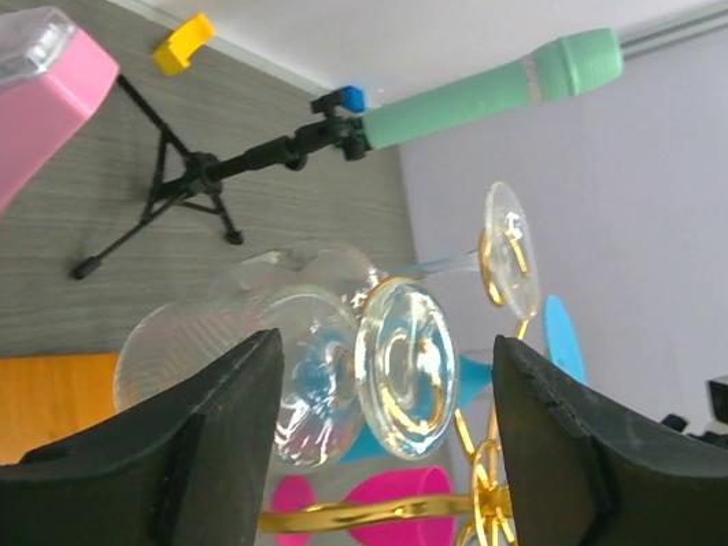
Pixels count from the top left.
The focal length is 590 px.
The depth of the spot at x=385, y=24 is 72.4 centimeters.
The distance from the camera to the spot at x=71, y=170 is 47.6 centimeters.
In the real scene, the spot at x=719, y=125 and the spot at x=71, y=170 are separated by 83.7 centimeters, point to point.
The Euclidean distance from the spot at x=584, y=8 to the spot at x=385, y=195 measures 39.7 centimeters.
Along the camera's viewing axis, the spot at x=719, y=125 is 82.8 centimeters out.
